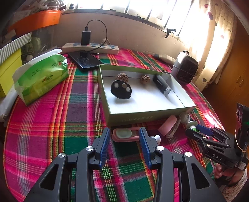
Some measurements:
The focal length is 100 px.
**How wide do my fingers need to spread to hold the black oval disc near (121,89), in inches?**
~1.7 in.

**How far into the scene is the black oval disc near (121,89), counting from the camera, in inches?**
~7.5 in.

